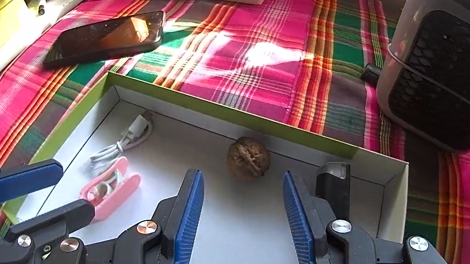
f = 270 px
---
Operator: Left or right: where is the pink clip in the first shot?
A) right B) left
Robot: B
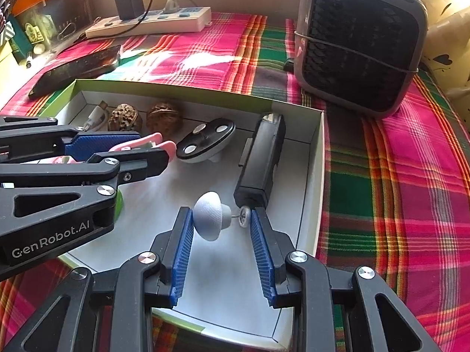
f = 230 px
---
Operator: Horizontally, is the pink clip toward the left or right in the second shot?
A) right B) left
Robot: B
